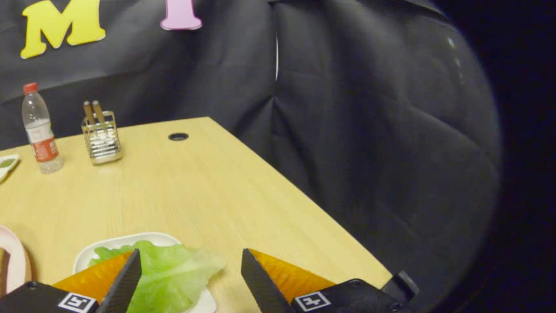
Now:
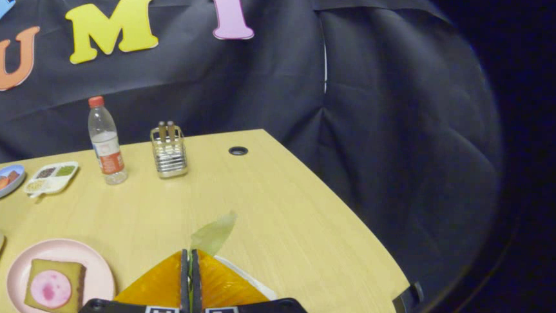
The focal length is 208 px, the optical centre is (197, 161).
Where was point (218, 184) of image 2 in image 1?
[151, 169]
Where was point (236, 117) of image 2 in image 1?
[182, 108]
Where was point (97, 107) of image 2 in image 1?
[31, 93]
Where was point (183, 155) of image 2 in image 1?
[117, 140]
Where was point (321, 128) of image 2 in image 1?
[272, 117]
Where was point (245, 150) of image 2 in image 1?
[186, 136]
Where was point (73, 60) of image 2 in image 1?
[23, 55]
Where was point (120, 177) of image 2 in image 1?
[55, 165]
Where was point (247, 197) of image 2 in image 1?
[181, 180]
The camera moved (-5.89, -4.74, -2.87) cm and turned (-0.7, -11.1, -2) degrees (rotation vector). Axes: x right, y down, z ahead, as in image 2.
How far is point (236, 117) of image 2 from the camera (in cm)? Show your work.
In image 1: (182, 108)
Lens distortion: too large to triangulate
Depth ≈ 84.4 cm
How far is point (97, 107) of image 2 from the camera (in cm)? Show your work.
In image 1: (31, 93)
Lens distortion: too large to triangulate
Depth ≈ 39.0 cm
